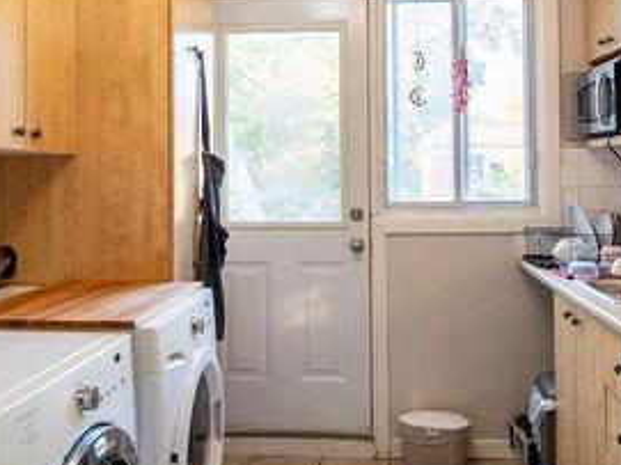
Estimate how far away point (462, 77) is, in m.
3.195
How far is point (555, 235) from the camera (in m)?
3.105
